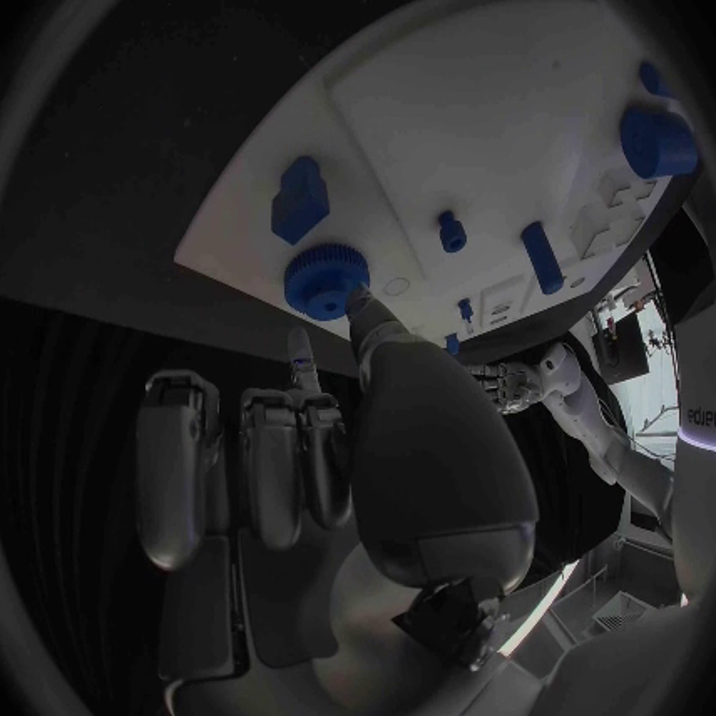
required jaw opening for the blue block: 2.6cm
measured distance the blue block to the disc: 6.2cm
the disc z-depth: 13.3cm
